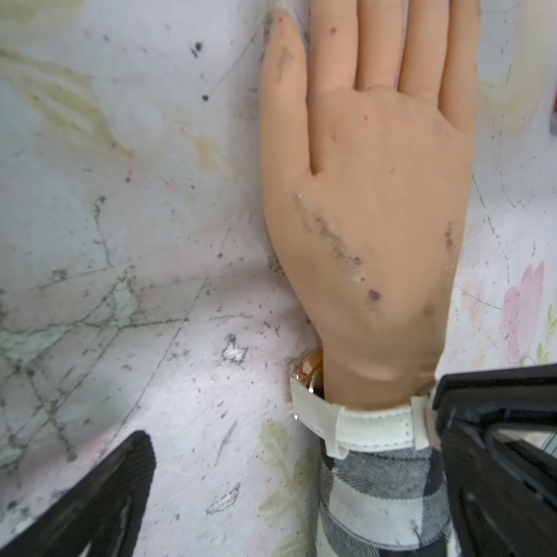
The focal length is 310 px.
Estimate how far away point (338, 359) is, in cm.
12.5
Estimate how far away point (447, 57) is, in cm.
13.3
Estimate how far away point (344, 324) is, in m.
0.116
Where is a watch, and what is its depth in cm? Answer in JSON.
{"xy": [394, 428], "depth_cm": 11.7}
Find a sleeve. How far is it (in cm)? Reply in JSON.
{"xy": [385, 515], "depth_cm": 12.4}
